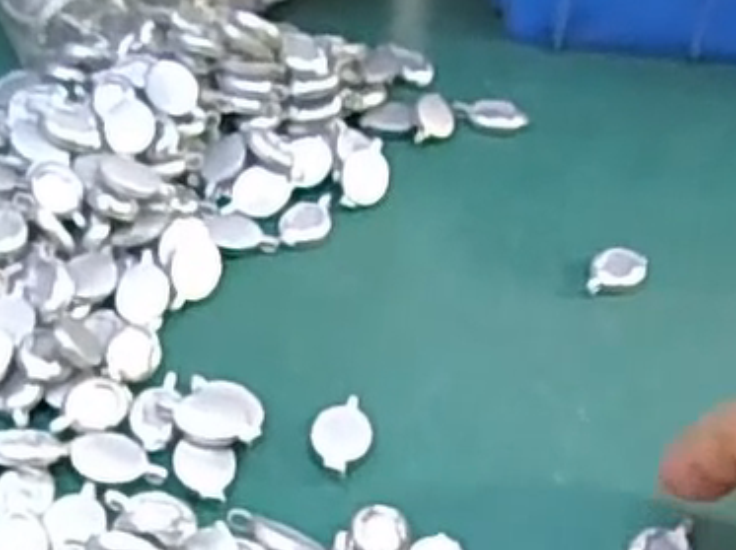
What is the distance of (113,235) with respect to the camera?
35.2 cm

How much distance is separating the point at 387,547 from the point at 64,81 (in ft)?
0.571

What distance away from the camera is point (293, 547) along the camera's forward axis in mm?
286

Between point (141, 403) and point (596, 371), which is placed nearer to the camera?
point (141, 403)

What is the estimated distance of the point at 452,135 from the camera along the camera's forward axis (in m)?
0.422

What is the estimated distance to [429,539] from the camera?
29.9 cm

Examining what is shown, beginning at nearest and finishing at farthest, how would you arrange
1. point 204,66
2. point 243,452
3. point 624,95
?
point 243,452, point 204,66, point 624,95

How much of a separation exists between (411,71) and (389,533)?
188mm

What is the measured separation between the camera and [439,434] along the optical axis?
0.327m

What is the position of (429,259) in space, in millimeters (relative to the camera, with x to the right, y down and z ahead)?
(17, -4, 379)

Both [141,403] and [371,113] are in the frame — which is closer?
[141,403]

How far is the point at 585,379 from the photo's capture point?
0.350m

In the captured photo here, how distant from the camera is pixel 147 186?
362 millimetres

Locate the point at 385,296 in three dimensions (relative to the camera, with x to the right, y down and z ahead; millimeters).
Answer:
(5, 6, 365)

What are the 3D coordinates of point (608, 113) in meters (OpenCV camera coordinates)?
(0.077, -0.052, 0.442)

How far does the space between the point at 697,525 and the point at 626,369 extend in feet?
0.172

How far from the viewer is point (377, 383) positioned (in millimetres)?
338

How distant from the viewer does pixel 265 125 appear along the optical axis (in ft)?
1.289

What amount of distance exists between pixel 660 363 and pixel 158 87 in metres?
0.159

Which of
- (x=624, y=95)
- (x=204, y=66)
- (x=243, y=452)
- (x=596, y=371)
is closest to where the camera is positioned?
(x=243, y=452)

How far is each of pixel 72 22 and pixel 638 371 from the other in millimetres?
201

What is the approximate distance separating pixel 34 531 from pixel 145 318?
0.072 m

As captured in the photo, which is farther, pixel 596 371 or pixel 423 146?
pixel 423 146
